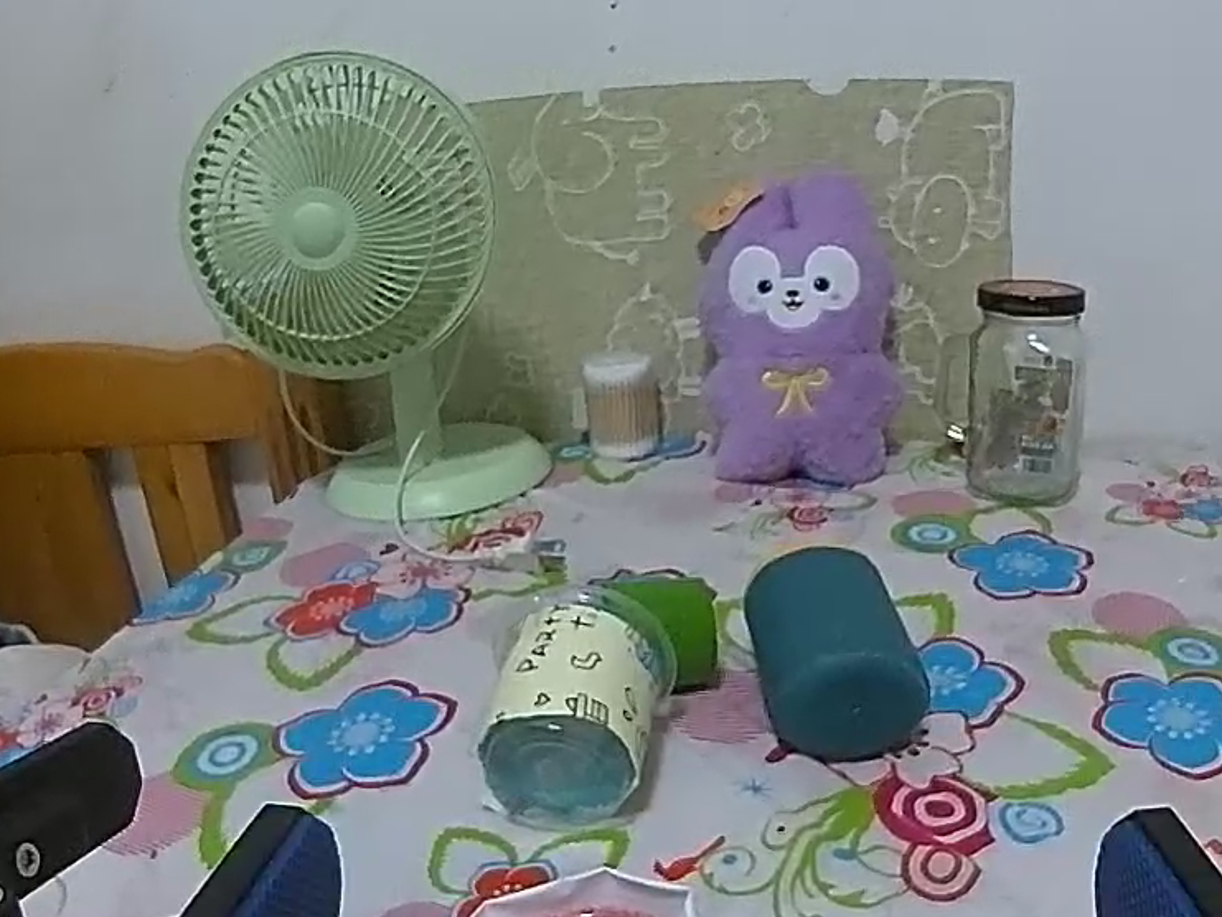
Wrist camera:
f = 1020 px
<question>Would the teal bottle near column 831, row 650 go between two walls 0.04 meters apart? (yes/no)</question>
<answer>No.</answer>
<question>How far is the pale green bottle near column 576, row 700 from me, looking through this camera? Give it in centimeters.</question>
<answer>36.1</answer>
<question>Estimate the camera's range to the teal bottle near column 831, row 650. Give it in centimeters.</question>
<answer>39.9</answer>
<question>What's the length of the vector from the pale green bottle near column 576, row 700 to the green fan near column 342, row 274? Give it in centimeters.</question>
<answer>37.5</answer>
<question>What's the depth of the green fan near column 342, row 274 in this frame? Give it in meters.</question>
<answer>0.595</answer>
